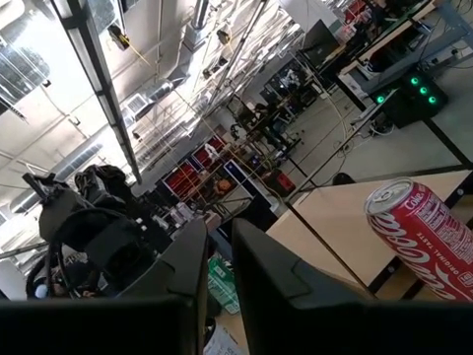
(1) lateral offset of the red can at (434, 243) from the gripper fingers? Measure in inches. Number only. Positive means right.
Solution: +8.4
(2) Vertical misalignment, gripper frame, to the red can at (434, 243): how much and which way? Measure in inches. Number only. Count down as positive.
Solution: +4.1
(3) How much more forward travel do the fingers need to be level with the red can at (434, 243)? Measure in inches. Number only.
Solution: 6.2
